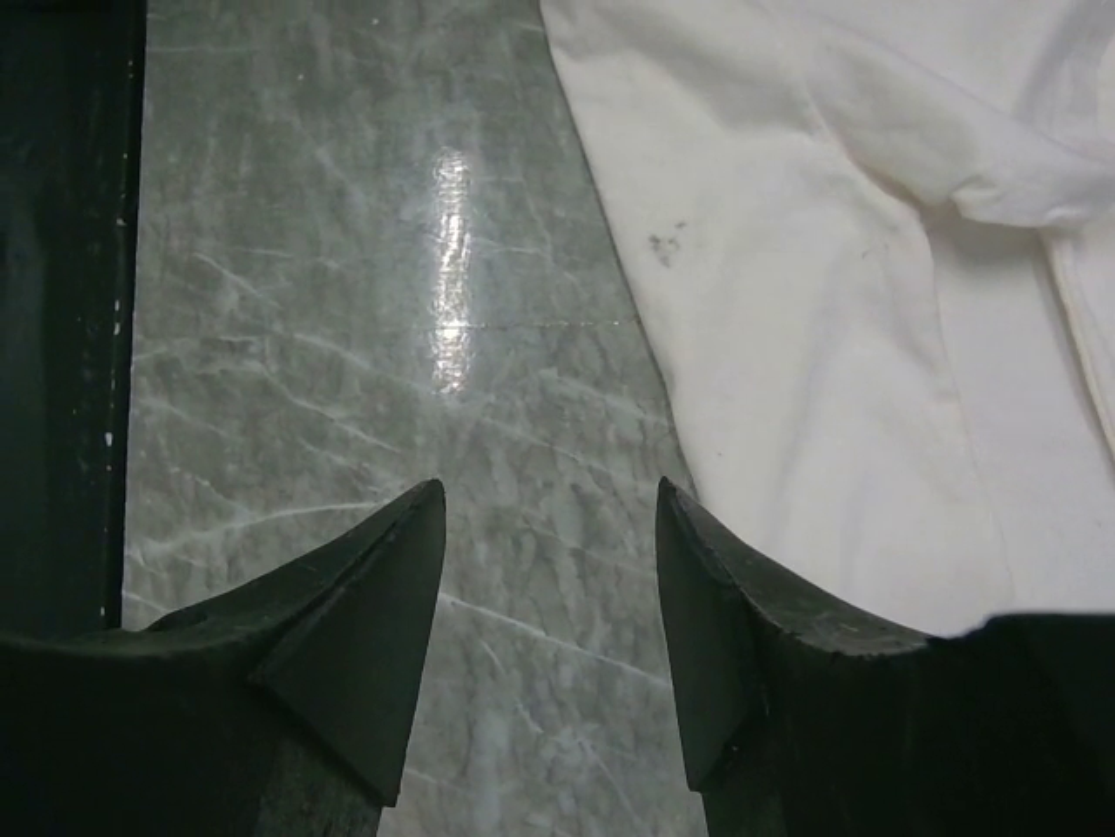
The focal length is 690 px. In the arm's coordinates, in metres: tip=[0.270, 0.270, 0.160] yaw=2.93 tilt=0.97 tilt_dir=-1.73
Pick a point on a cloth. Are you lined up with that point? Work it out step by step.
Cloth: at (858, 192)
Spot straight below the gripper: (589, 491)
Offset right in the picture ≈ 0.113 m
Offset up in the picture ≈ 0.125 m
Picture right, in the arm's axes = (cos(yaw), sin(yaw)) = (cos(2.93), sin(2.93)) = (-0.978, 0.210)
Picture up, in the arm's axes = (-sin(yaw), cos(yaw)) = (-0.210, -0.978)
Move = offset right × picture right + offset up × picture up = 0.113 × (-0.978, 0.210) + 0.125 × (-0.210, -0.978) = (-0.137, -0.099) m
Goal = tip + move = (0.270, 0.270) + (-0.137, -0.099) = (0.133, 0.171) m
Distance to move = √((-0.137)² + (-0.099)²) = 0.169 m
Lined up (within 0.02 m)? 0.169 ≥ 0.02, so no
